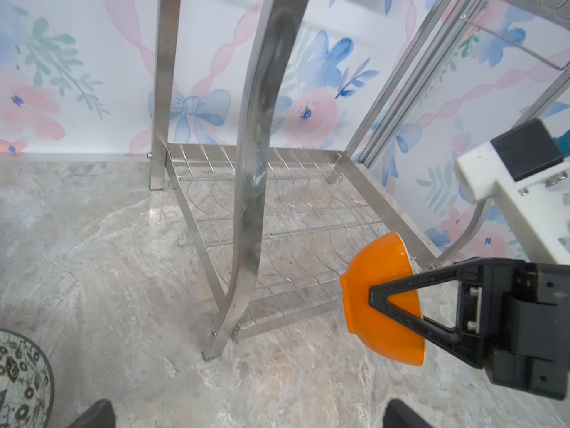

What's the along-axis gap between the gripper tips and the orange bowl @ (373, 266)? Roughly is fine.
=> 15 centimeters forward.
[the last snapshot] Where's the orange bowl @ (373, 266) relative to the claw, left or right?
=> It's right for the orange bowl @ (373, 266).
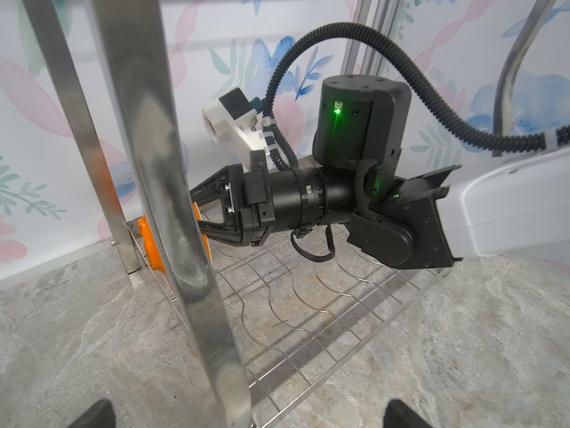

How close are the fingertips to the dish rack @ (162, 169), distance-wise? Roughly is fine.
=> It measures 9 centimeters.
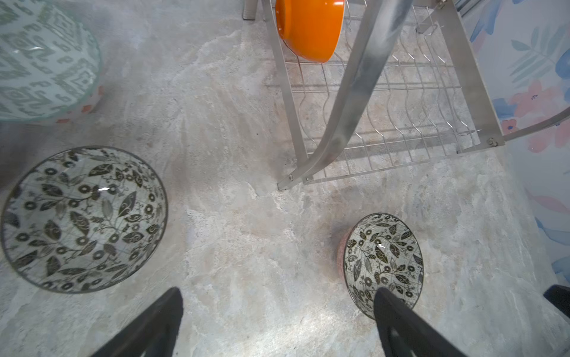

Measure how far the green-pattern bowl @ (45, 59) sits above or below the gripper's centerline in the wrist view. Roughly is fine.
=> Go 10 centimeters up.
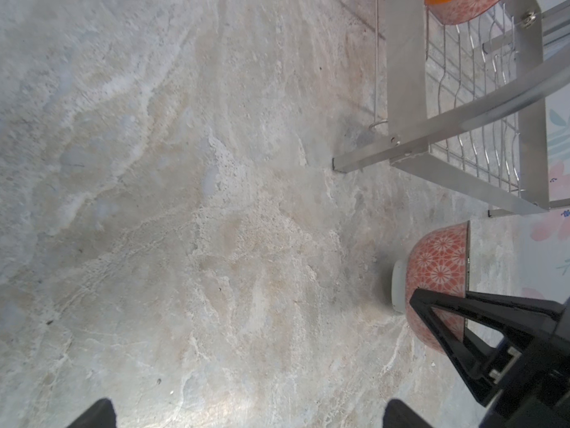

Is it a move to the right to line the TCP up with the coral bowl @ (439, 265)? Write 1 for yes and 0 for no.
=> 1
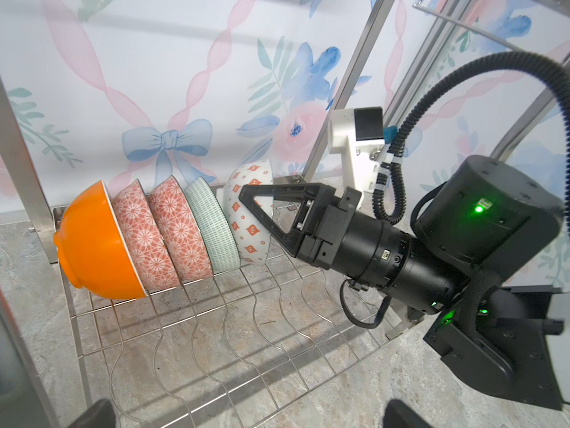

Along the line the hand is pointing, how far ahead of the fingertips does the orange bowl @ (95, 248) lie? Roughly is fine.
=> Around 16 centimeters to go.
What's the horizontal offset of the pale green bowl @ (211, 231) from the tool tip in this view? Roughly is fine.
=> 4 centimeters left, roughly.
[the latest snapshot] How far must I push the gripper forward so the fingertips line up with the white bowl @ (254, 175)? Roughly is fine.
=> The white bowl @ (254, 175): 23 centimeters.
